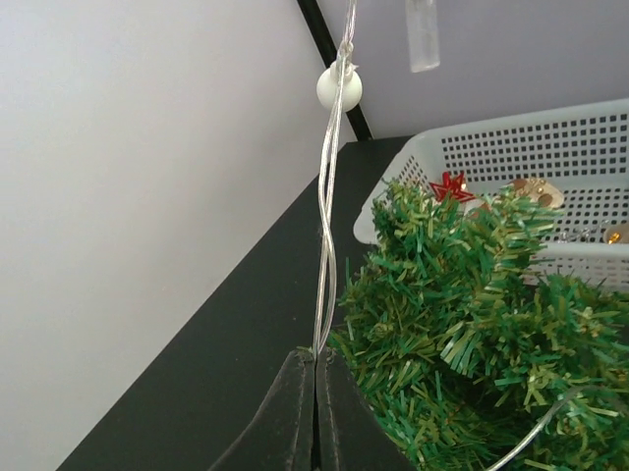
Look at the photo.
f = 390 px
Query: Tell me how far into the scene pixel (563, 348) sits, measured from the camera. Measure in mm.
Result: 156 mm.
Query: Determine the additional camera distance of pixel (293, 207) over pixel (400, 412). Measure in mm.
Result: 677 mm.
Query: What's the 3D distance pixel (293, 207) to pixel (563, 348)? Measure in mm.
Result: 730 mm.
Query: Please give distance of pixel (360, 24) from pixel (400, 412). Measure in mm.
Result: 853 mm.
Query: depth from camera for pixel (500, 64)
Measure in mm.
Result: 731 mm.
